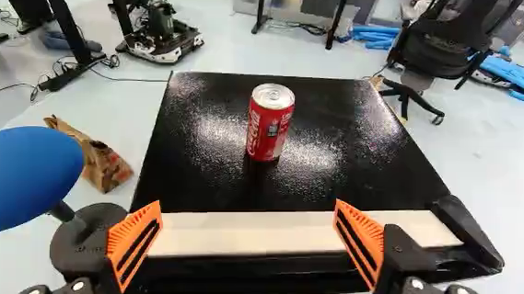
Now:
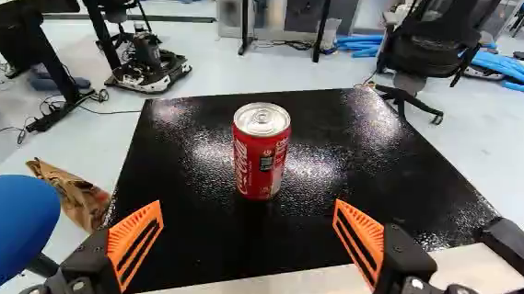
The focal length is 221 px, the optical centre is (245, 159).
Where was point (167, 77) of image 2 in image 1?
[178, 49]
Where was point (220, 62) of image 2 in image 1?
[232, 39]
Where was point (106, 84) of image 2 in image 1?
[117, 49]
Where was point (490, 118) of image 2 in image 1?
[489, 125]
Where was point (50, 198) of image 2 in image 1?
[76, 151]
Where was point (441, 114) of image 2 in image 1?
[442, 115]
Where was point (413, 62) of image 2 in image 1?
[423, 60]
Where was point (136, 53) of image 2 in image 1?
[149, 21]
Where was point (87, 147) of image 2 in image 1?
[98, 111]
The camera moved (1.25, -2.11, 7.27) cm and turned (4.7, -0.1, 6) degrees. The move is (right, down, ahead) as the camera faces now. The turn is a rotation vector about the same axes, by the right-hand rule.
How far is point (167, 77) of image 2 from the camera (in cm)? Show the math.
Same point in image 1: (178, 49)
Lens distortion: small
Corrected for the turn = (178, 49) rotated by (-4.7, 0.1, -6) degrees = (171, 78)
Parallax in x = 171 - 167 = 4 px, too small to triangulate
Depth by eye ≈ 193.9 cm
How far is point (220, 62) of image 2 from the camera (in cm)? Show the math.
Same point in image 1: (232, 39)
Lens distortion: small
Corrected for the turn = (232, 39) rotated by (-4.7, 0.1, -6) degrees = (222, 63)
Parallax in x = 222 - 220 = 2 px, too small to triangulate
Depth by eye ≈ 242.6 cm
